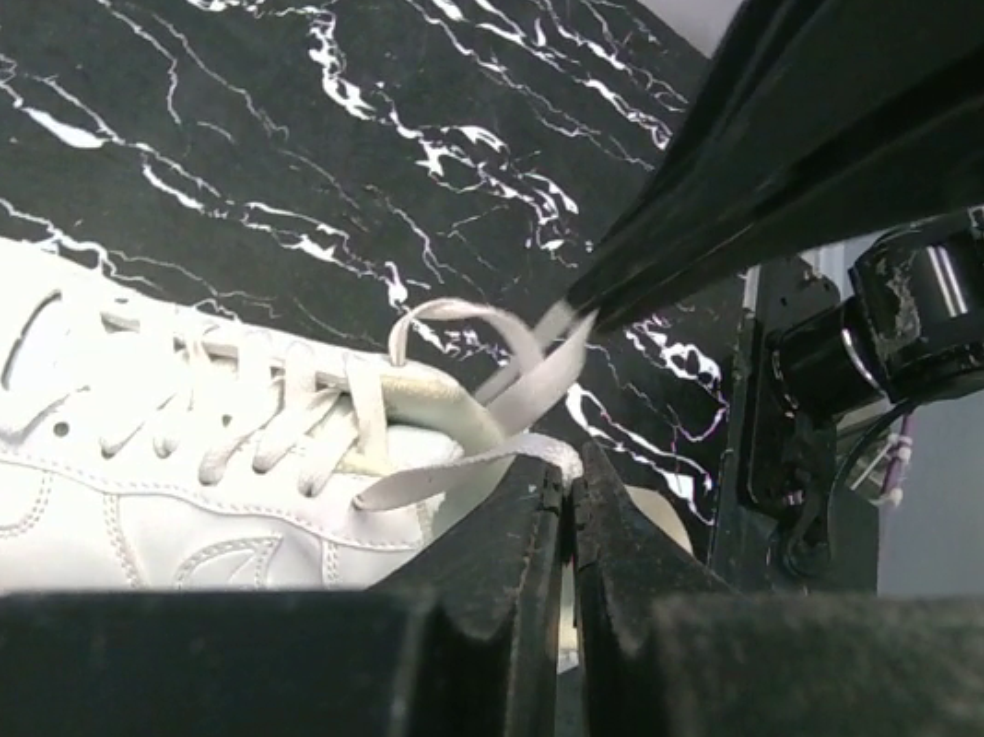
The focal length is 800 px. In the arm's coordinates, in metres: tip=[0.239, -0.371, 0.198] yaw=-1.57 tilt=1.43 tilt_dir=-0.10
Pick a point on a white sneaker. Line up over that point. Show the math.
White sneaker: at (85, 437)
Where the gripper would land: (277, 622)
Gap right in the image: about -0.075 m
Gap up in the image: about 0.025 m
Image right, in the arm's axes = (cos(yaw), sin(yaw)) = (cos(-1.57), sin(-1.57)) = (0.001, -1.000)
Image up, in the arm's axes = (-sin(yaw), cos(yaw)) = (1.000, 0.001)
Move = gap right * image right + gap up * image up = -0.075 * (0.001, -1.000) + 0.025 * (1.000, 0.001) = (0.025, 0.075) m
Target = tip + move = (0.239, -0.371) + (0.025, 0.075) = (0.264, -0.296) m
Length of the move = sqrt(0.025^2 + 0.075^2) = 0.079 m
Already lined up (within 0.02 m)? 0.079 >= 0.02, so no
